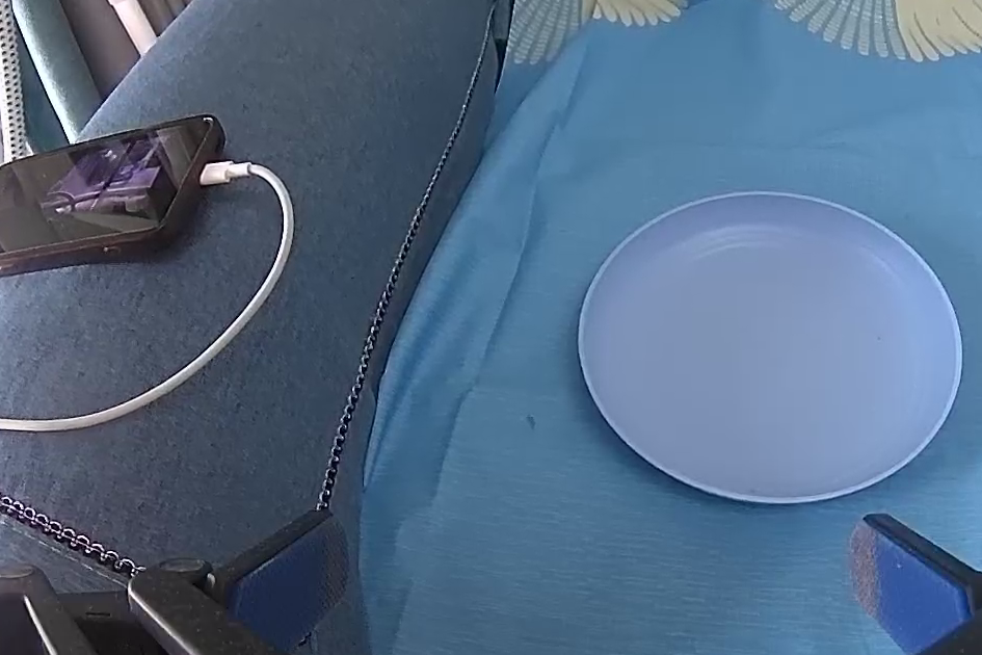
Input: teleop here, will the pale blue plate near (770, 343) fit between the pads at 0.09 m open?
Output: No
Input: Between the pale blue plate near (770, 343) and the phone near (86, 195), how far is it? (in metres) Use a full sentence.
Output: The vector from the phone near (86, 195) to the pale blue plate near (770, 343) has a length of 0.338 m.
